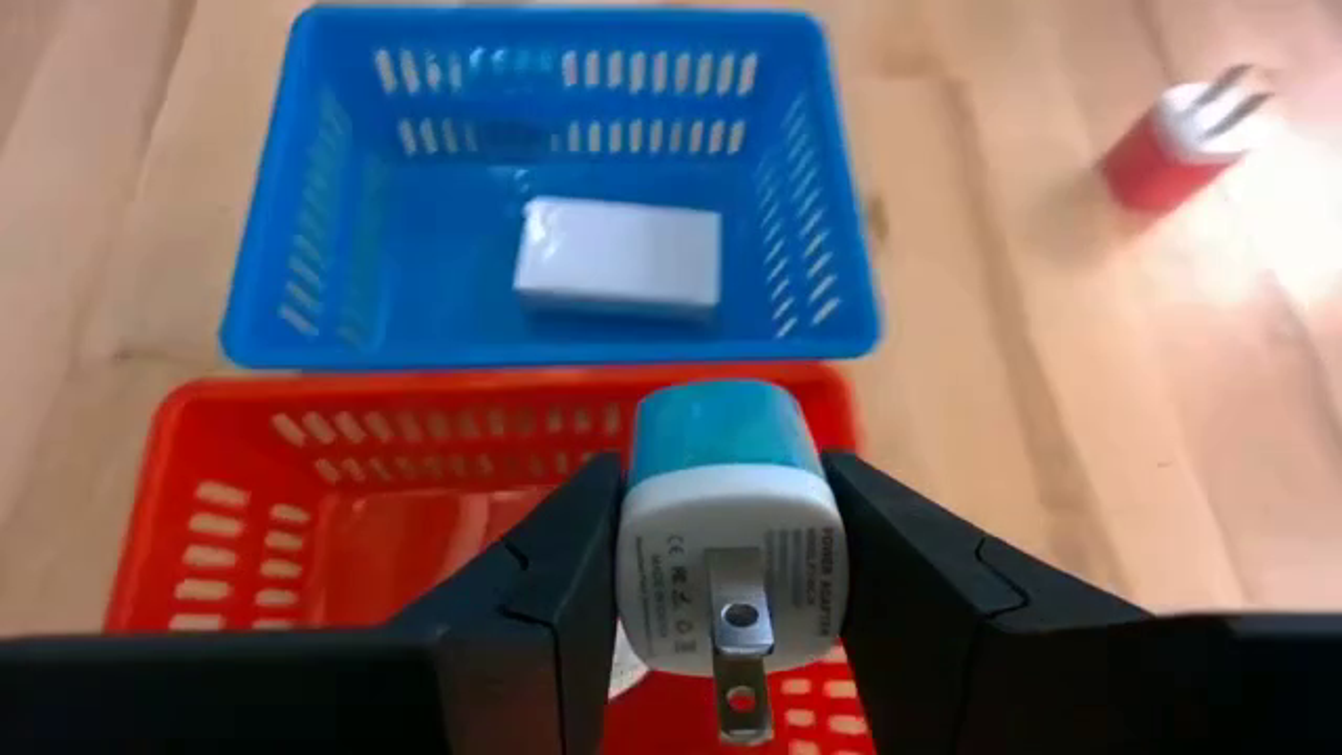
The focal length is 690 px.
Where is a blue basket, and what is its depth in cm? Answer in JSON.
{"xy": [336, 189], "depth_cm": 19.7}
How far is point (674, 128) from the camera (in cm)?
23.3
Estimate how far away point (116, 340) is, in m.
0.211
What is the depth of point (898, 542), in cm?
7.4
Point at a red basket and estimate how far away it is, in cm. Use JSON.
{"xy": [250, 483], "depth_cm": 16.4}
